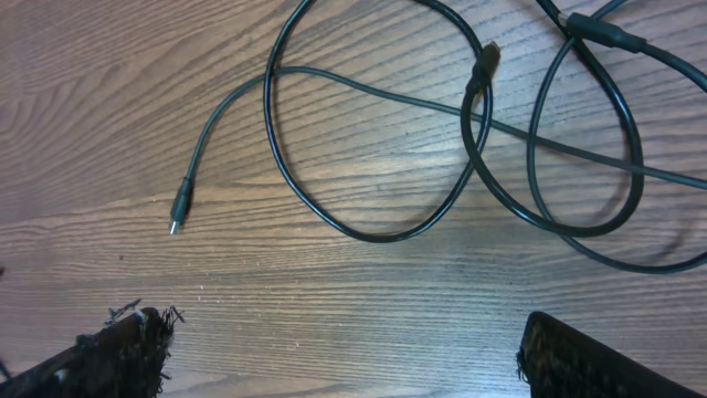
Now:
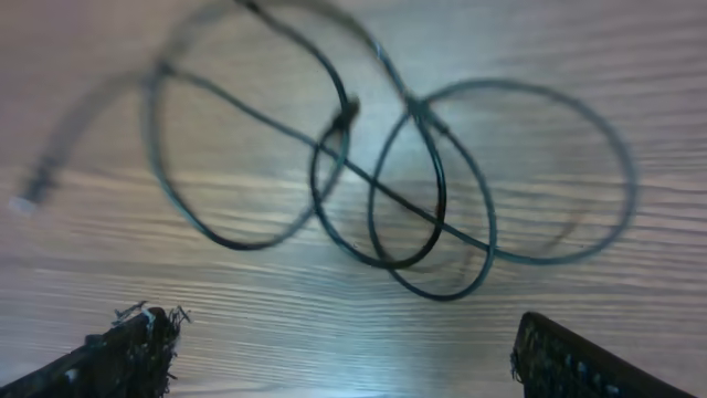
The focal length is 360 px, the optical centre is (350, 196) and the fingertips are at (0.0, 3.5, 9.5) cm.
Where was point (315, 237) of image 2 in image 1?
[469, 217]
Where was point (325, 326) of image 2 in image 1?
[489, 319]
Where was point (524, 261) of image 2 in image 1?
out of view
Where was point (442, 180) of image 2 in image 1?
[629, 119]
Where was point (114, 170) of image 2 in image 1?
[246, 180]
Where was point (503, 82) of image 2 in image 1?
out of view
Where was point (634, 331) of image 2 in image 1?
out of view
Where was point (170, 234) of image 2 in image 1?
[309, 236]
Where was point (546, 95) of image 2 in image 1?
out of view
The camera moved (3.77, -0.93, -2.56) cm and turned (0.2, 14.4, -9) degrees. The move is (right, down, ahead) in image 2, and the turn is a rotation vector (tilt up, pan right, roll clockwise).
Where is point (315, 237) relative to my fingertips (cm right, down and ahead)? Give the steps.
Same point in image 1: (469, 217)
Lens distortion: small
Corrected for the turn = (469, 217) rotated by (-0.2, -14.4, 9) degrees = (370, 228)
Parallax in x = 370 - 315 = 55 px
Pixels from centre = 370 - 350 = 20 px
Depth = (focal length × move right - pixels from centre × move ahead) / parallax = (360 × 3.77 - 20 × (-2.56)) / 55 = (1357.2 - (-51.2)) / 55 = 1408.4 / 55 = 25.6 cm
Right of the camera = (x - centre x) × depth / focal length = (315 - 350) × 25.6 / 360 = -2.5 cm
Down from the camera = (y - centre y) × depth / focal length = (237 - 196) × 25.6 / 360 = 2.9 cm
Offset = (right, down, depth) - fingertips = (-2.5, 2.9, 25.6) - (0.0, 3.5, 9.5) = (-2.5, -0.6, 16.1) cm
Would closing now pinch that exact spot? no
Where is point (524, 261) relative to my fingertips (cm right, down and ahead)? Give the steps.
Same point in image 1: out of view, so can't triangulate
Depth by eye ≈ 24.2 cm
Right of the camera = (x - centre x) × depth / focal length = (524 - 350) × 24.2 / 360 = 11.7 cm
Down from the camera = (y - centre y) × depth / focal length = (261 - 196) × 24.2 / 360 = 4.4 cm
Offset = (right, down, depth) - fingertips = (11.7, 4.4, 24.2) - (0.0, 3.5, 9.5) = (11.7, 0.9, 14.7) cm
Would closing now pinch that exact spot? no
